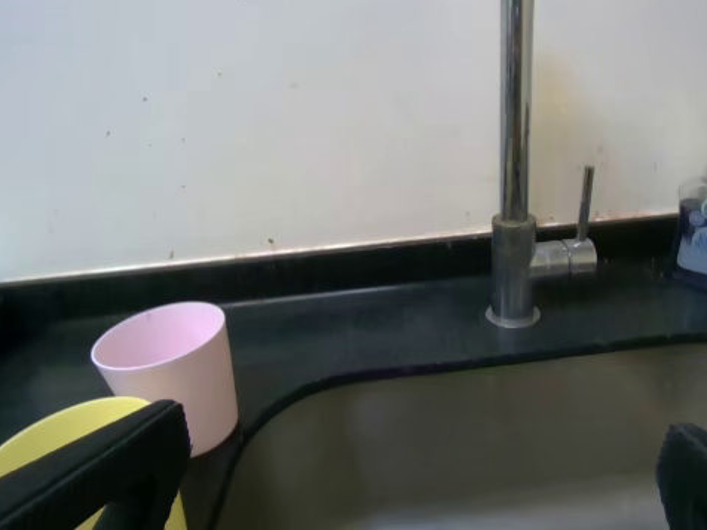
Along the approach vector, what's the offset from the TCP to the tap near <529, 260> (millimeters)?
Moving straight along its axis, the tool tip reaches the level of the tap near <529, 260> after 339 millimeters.
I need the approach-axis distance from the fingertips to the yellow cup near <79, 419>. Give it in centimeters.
In the gripper's forward direction, the gap from the tips to the yellow cup near <79, 419> measures 8.9 centimeters.
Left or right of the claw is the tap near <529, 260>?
To center on the tap near <529, 260>, the arm must translate right.
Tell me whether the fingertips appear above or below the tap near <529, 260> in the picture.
In the picture, the fingertips are below the tap near <529, 260>.
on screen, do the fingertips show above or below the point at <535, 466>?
The fingertips appear above the point at <535, 466> in the camera image.
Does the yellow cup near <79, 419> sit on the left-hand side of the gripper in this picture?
Yes
